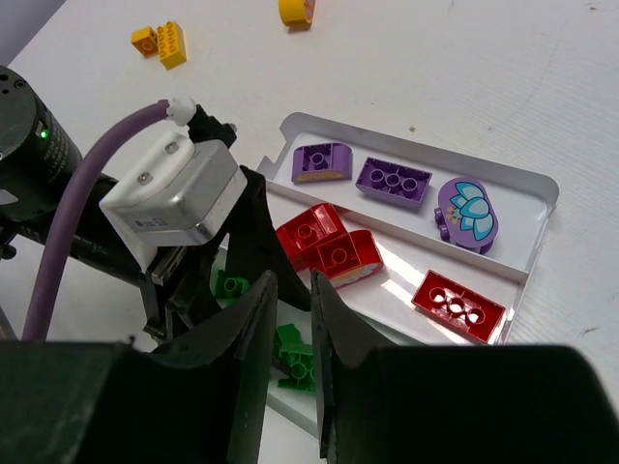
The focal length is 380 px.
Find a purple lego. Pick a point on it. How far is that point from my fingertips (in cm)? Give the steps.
Where the fingertips would meet: pixel (293, 280), depth ≈ 14.9 cm
Purple lego: pixel (325, 161), depth ≈ 38.4 cm
Ahead = object depth − fingertip depth = 38.4 − 14.9 = 23.5 cm
Right of the fingertips ≈ 2.2 cm
Down from the fingertips ≈ -9.3 cm
Distance = √(ahead² + right² + down²) = √(23.5² + 2.2² + (-9.3)²) = 25.4 cm
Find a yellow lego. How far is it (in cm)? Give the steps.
Position in the image: (170, 41)
Edge pixels: (167, 22), (174, 66)
Span in pixels = √((174 − 167)² + (66 − 22)²) = 45 px
Physical span ≈ 6.6 cm
Depth = focal length × physical span ÷ span in pixels = 380 × 6.6 ÷ 45 = 55.7 cm
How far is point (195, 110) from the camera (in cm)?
16.6
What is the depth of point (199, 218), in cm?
15.0
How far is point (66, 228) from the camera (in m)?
0.15
